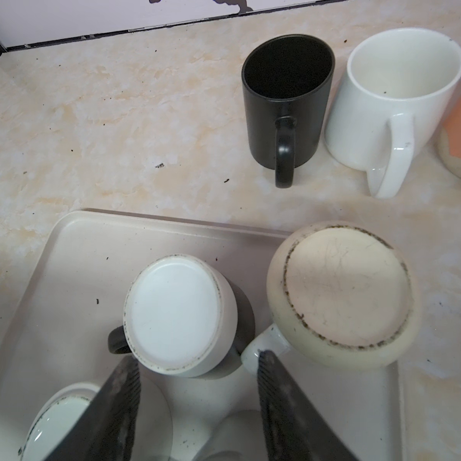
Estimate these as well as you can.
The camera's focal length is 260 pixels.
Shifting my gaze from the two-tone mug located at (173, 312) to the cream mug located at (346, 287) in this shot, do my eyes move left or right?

right

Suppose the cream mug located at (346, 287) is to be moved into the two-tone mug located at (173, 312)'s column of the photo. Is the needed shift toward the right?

no

